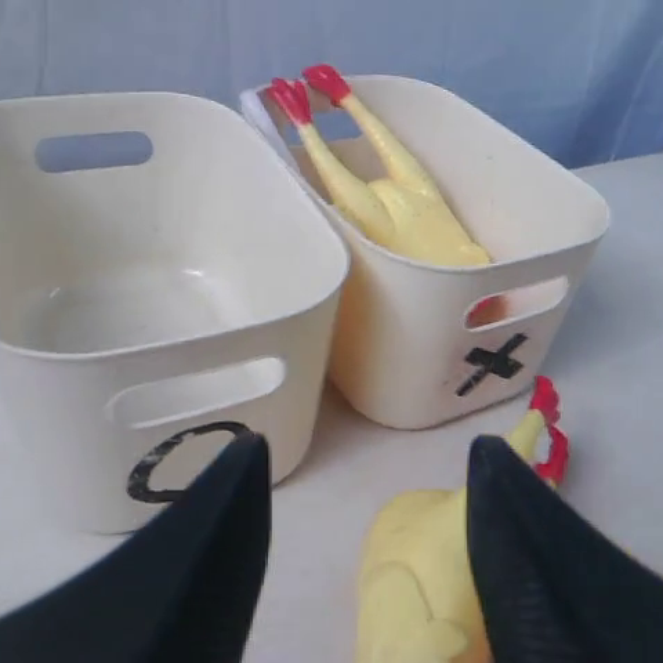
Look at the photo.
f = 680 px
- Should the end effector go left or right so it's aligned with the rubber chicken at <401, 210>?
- right
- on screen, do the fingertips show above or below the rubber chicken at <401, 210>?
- below
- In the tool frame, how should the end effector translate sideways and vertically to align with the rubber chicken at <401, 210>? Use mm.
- right by 25 millimetres, down by 39 millimetres
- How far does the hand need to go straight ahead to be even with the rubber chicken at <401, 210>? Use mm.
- approximately 379 millimetres
